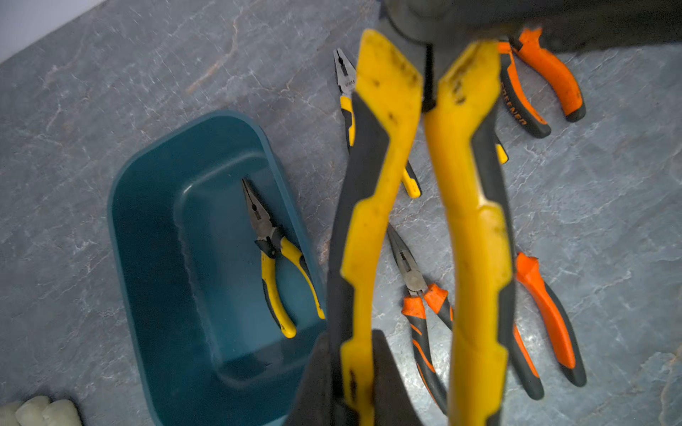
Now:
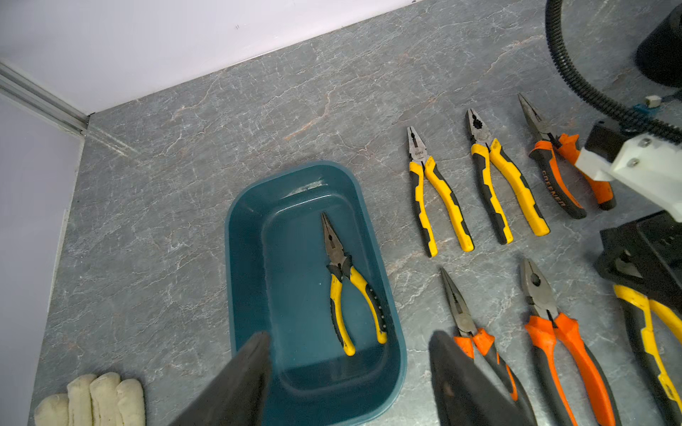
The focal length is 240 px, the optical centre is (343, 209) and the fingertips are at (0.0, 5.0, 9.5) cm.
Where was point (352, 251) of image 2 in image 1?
[281, 219]
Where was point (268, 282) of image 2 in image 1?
[191, 270]
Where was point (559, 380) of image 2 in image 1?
[517, 325]
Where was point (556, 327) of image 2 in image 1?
[514, 269]
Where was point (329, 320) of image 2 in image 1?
[264, 302]
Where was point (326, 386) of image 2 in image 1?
[270, 371]
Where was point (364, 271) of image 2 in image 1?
[296, 240]
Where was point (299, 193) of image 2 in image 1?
[209, 158]
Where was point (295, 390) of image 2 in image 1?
[237, 382]
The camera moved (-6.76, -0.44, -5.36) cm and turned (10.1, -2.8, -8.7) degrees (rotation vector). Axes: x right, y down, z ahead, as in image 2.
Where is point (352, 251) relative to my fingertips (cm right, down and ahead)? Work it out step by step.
In image 1: (281, 219)
Lens distortion: small
Without the rotation = (281, 219) rotated by (-10.1, 2.8, 8.7) degrees = (288, 253)
Disparity in x = 288 - 352 = -64 px
Pixels from centre = 288 - 343 = -55 px
Depth = (focal length * move right - pixels from centre * move ahead) / disparity = (240 * (-6.76) - (-55) * (-5.36)) / (-64) = (-1622.4 - 294.8) / (-64) = -1917.2 / (-64) = 30.0 cm
Right of the camera ~ 1.0 cm
Down from the camera ~ 4.8 cm
From the fingertips = (right, down, depth) - fingertips = (1.0, 4.8, 30.0) - (0.0, 5.0, 9.5) = (1.0, -0.2, 20.5) cm
Is that point where the fingertips would close? no
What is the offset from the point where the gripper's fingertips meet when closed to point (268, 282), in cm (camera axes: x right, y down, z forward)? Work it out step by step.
In image 1: (191, 270)
Lens distortion: small
Without the rotation = (191, 270) rotated by (-10.1, 2.8, 8.7) degrees = (189, 291)
Disparity in x = 189 - 268 = -79 px
Pixels from centre = 189 - 343 = -154 px
Depth = (focal length * move right - pixels from centre * move ahead) / disparity = (240 * (-6.76) - (-154) * (-5.36)) / (-79) = (-1622.4 - 825.44) / (-79) = -2447.84 / (-79) = 31.0 cm
Right of the camera ~ -9.7 cm
Down from the camera ~ 8.7 cm
From the fingertips = (right, down, depth) - fingertips = (-9.7, 8.7, 31.0) - (0.0, 5.0, 9.5) = (-9.7, 3.7, 21.5) cm
Is that point where the fingertips would close? no
